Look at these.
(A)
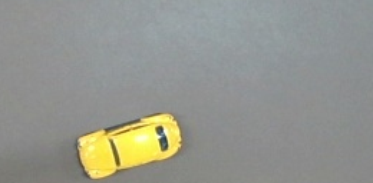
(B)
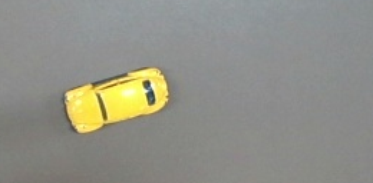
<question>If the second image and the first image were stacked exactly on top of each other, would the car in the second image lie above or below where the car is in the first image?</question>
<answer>above</answer>
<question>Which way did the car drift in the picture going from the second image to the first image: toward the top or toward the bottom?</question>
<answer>toward the bottom</answer>
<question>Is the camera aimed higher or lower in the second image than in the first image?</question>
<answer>lower</answer>
